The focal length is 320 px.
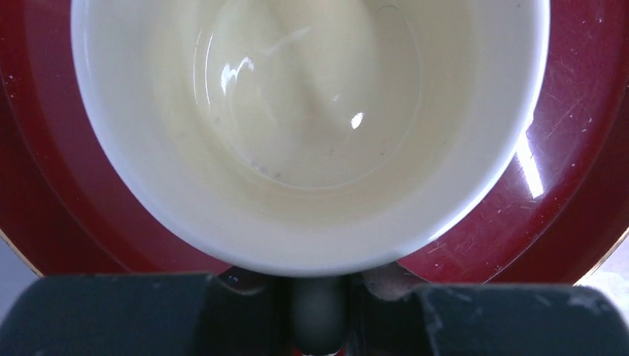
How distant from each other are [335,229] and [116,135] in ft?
0.195

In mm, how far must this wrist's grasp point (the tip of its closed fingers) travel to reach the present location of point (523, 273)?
105

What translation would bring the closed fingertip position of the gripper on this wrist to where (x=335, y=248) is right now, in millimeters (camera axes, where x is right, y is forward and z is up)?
(4, -70, 2)

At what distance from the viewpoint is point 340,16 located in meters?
0.131

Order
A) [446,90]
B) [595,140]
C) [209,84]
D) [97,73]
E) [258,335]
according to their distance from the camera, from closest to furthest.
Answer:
1. [258,335]
2. [97,73]
3. [446,90]
4. [209,84]
5. [595,140]

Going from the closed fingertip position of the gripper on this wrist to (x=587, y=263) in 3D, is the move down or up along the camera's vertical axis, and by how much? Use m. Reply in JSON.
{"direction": "down", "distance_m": 0.019}

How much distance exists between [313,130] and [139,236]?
0.104 metres

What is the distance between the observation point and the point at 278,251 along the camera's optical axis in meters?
0.079

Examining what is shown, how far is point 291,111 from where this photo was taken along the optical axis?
0.137 metres

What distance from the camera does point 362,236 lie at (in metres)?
0.080

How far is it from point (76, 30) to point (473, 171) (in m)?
0.100

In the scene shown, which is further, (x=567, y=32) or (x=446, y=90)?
(x=567, y=32)

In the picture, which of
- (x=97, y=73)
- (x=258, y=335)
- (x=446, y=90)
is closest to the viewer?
(x=258, y=335)

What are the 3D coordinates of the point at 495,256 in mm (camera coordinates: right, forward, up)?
(89, 161, -40)

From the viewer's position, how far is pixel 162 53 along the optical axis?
0.324 ft

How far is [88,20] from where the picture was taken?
75 mm

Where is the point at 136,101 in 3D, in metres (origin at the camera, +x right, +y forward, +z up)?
(-0.050, 0.086, 0.021)

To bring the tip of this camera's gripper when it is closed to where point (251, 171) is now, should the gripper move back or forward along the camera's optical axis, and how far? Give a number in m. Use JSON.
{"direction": "back", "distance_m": 0.020}

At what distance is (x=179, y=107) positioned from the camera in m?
0.104

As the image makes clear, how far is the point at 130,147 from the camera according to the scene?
0.080 meters

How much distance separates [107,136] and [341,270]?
0.065 m

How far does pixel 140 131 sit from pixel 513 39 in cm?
9.9

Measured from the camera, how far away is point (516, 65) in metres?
0.079

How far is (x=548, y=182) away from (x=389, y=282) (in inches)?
4.97

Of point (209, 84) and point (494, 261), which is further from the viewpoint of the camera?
point (494, 261)

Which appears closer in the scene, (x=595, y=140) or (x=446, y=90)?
(x=446, y=90)

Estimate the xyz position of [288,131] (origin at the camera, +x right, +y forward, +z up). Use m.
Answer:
(-0.013, 0.137, 0.020)
